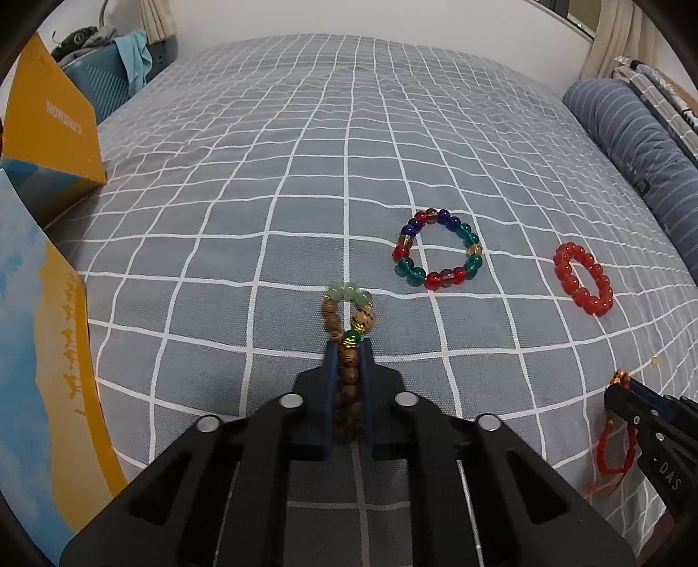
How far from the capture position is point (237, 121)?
0.943 ft

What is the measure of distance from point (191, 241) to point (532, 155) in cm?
44.4

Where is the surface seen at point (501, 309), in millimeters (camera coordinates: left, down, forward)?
(-93, 14, 142)

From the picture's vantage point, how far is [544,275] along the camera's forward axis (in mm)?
160

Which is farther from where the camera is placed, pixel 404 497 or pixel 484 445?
pixel 404 497

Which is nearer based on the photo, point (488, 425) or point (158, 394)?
point (488, 425)

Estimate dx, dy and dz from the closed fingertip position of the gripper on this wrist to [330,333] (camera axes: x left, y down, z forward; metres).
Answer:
(0.008, -0.012, -0.004)

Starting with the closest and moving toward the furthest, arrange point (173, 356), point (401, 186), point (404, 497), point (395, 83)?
point (404, 497), point (173, 356), point (401, 186), point (395, 83)

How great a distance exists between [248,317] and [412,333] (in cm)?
8.3

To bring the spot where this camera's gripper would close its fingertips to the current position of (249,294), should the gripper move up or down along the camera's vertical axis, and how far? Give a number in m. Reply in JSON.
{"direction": "up", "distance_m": 0.030}

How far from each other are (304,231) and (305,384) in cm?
10.2

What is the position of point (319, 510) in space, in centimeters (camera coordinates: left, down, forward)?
(1.2, 9.3, 8.2)

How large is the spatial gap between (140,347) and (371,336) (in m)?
0.13

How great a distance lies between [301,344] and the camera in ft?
0.41

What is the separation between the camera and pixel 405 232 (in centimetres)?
16.7

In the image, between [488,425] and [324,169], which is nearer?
[488,425]

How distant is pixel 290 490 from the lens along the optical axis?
0.09 meters

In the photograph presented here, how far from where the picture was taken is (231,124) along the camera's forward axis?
0.929 ft

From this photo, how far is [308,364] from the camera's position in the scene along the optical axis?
0.391 feet

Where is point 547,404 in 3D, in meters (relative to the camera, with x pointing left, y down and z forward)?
(-0.112, 0.066, 0.107)

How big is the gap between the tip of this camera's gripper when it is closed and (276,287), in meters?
0.05

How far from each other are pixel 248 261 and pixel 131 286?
0.08 metres

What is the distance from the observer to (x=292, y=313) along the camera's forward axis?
0.436ft

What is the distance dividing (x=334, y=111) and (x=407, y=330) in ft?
1.04

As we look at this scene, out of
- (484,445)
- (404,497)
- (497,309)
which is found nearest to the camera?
(484,445)

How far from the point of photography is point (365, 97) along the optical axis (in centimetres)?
35.7

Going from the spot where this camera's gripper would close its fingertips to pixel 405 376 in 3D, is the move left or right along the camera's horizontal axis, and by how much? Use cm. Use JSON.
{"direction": "right", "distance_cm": 2.7}
